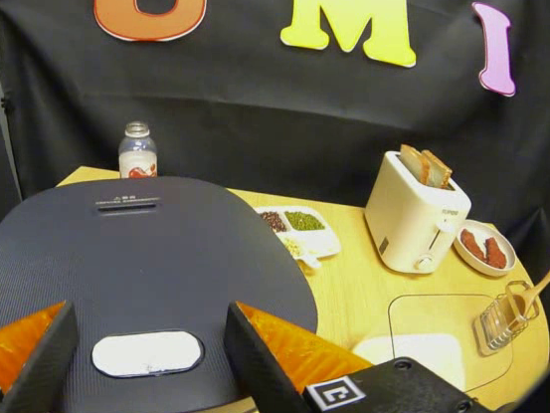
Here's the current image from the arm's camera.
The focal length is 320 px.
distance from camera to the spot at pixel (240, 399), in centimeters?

The spot at pixel (240, 399) sits about 12.0 centimeters away.

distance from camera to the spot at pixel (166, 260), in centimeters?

The spot at pixel (166, 260) sits about 18.7 centimeters away.

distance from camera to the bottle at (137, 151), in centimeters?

The bottle at (137, 151) sits about 44.5 centimeters away.

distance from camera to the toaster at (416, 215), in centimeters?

The toaster at (416, 215) sits about 45.0 centimeters away.

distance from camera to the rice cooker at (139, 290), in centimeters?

The rice cooker at (139, 290) sits about 16.1 centimeters away.

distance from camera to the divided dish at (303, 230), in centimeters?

The divided dish at (303, 230) sits about 57.6 centimeters away.

